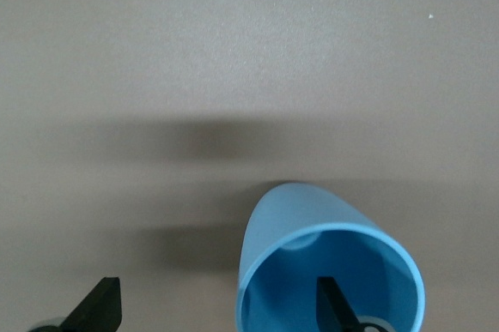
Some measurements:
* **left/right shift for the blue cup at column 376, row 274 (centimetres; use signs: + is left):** -8.6
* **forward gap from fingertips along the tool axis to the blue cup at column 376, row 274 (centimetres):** 2.0
